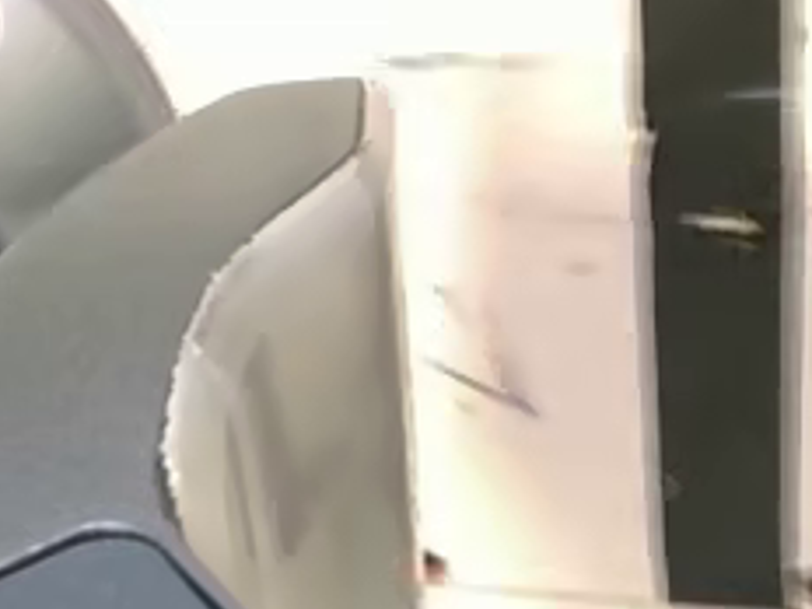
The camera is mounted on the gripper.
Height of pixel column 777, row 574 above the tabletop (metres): 0.000
